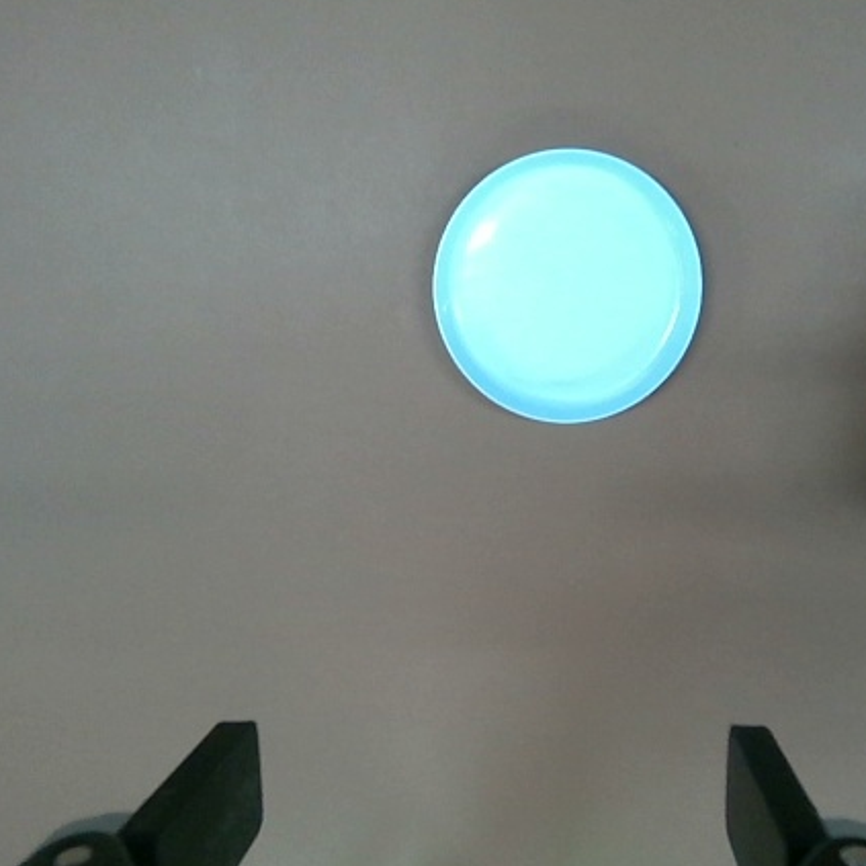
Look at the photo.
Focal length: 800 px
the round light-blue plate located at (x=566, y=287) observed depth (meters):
0.56
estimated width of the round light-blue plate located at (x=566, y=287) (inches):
7
